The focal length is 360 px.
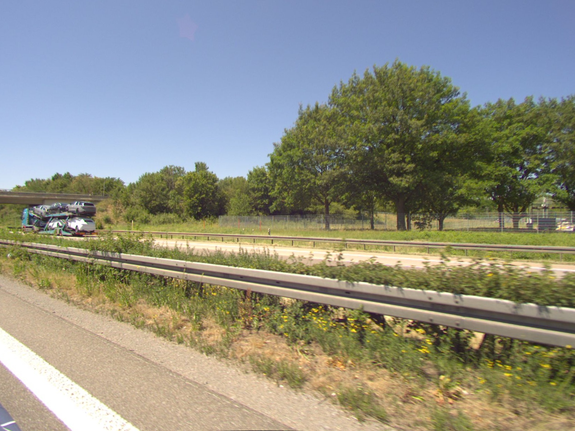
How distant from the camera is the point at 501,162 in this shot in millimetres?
40885

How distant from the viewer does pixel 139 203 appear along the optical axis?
74.1 meters

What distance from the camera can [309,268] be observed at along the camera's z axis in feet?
41.1

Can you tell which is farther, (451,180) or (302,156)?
(302,156)

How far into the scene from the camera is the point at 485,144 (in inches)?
1534

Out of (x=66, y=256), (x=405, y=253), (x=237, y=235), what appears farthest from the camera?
(x=237, y=235)

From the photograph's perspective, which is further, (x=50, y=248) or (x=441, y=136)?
(x=441, y=136)

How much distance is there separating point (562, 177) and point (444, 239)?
960 inches

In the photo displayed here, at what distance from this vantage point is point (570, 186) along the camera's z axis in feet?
145

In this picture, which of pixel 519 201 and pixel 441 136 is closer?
pixel 441 136

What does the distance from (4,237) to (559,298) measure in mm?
15845

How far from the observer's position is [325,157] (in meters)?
37.9

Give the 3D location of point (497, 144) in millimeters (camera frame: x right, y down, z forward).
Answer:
(21203, -6962, 37839)

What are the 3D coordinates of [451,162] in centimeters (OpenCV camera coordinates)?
(1792, -572, 4072)

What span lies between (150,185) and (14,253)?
67269 mm

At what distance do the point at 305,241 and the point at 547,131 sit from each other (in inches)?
1263

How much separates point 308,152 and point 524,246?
2632cm

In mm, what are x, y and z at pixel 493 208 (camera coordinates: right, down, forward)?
(29301, -965, 53392)

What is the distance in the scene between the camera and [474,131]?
3736cm

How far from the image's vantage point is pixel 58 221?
140 ft

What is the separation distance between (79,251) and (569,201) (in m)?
51.2

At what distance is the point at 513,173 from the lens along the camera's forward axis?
128 ft

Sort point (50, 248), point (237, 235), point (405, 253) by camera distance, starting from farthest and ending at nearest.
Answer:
point (237, 235) > point (405, 253) > point (50, 248)
